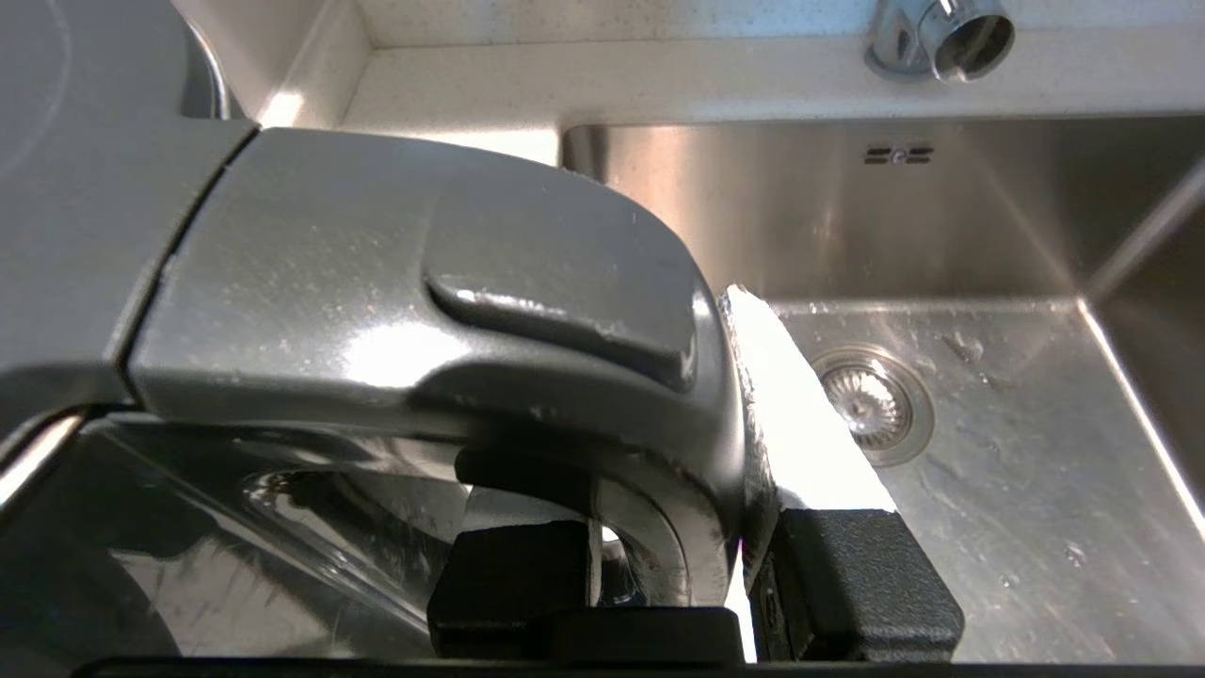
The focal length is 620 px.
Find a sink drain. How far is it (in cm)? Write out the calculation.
Location: (876, 394)
Edge pixels: (846, 346), (915, 455)
Apparent span = √((915 − 846)² + (455 − 346)²) = 129 px
Actual span ≈ 11.1 cm
Depth = focal length × actual span ÷ apparent span = 620 × 11.1 ÷ 129 = 53.3 cm
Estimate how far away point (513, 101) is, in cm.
43.4
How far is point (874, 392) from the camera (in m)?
0.544
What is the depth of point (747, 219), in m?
0.501
